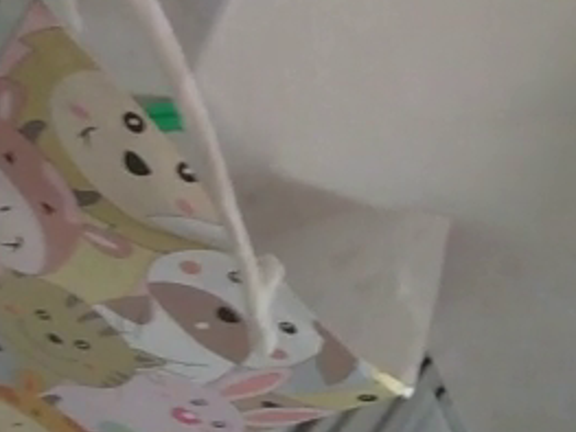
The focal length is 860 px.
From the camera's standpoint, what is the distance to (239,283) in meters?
0.209

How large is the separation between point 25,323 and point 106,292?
37 millimetres

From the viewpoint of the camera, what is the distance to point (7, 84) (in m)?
0.192

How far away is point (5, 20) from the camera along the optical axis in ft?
0.593

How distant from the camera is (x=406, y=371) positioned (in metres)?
0.249

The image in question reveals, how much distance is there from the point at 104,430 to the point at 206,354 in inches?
2.68

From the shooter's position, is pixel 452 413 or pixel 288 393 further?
pixel 452 413

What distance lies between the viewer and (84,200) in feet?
0.685

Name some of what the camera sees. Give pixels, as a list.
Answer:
- white cord handle (169,71)

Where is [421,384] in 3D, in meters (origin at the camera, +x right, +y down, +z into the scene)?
(0.120, 0.148, 0.792)

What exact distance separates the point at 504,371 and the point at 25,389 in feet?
1.928

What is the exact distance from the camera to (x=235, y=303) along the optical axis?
0.719 feet

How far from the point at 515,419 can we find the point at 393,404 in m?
0.133

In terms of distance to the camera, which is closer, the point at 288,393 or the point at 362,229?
the point at 288,393

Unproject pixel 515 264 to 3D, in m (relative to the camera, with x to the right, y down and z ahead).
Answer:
(0.197, 0.040, 0.753)

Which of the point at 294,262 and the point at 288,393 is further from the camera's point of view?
the point at 294,262

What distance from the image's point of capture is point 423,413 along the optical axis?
30.76 inches

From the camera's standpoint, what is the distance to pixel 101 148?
0.196m
